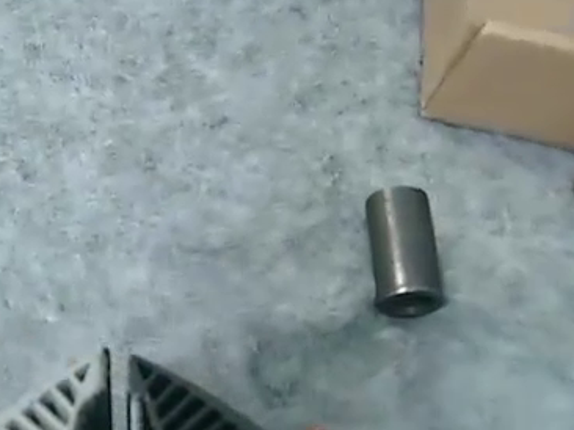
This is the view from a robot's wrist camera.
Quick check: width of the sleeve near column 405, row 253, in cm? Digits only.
1.5
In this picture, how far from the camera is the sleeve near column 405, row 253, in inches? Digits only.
6.9
